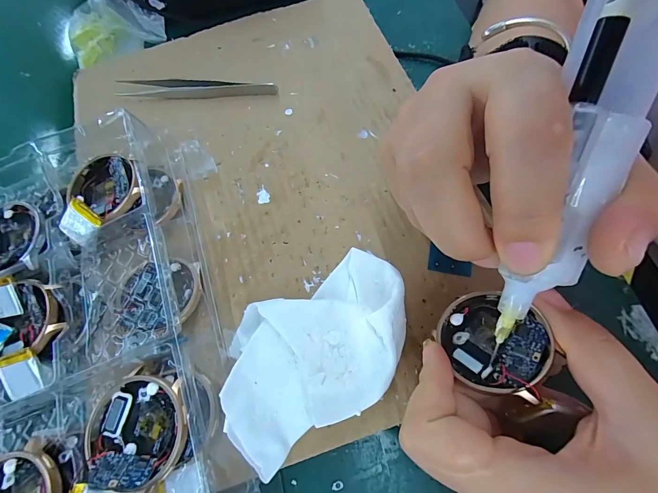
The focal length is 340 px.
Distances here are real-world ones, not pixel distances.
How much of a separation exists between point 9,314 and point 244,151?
163 millimetres

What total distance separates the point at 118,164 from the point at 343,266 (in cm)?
14.2

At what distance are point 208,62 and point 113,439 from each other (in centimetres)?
26.8

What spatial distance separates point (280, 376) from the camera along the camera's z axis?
0.168m

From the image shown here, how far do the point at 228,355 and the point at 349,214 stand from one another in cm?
10.7

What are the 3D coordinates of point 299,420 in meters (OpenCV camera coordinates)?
(-0.015, 0.084, 0.165)

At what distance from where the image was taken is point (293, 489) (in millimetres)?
166

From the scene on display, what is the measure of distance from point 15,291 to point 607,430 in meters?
0.270

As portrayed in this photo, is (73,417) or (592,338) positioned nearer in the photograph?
(592,338)

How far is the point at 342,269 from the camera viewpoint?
0.195m

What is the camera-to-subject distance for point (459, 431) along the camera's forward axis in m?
0.120

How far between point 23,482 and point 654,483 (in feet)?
0.800

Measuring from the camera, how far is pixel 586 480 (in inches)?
4.25

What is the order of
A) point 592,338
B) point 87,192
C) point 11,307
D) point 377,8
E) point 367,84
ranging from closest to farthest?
point 592,338, point 11,307, point 87,192, point 367,84, point 377,8

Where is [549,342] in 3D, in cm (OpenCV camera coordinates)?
(8.6, 3.8, 13.7)

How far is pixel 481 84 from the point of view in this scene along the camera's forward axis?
0.381ft

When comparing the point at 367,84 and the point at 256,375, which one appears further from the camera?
the point at 367,84

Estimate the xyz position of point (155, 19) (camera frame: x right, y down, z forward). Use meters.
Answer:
(-0.145, -0.189, 0.277)

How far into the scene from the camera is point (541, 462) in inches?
4.44

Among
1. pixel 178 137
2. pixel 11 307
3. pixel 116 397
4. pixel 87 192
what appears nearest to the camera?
pixel 116 397

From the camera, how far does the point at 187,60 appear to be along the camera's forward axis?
27.3 cm

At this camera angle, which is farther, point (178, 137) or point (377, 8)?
point (377, 8)

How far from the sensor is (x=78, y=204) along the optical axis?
0.178 meters
